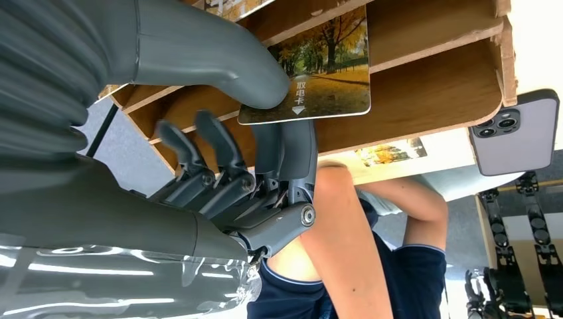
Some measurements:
- camera-to-autumn-photo card at pixel [318, 72] distance: 0.122 m
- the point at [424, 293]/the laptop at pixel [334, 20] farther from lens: not in this picture
- the point at [344, 294]/the point at [124, 102] closer to camera: the point at [124, 102]
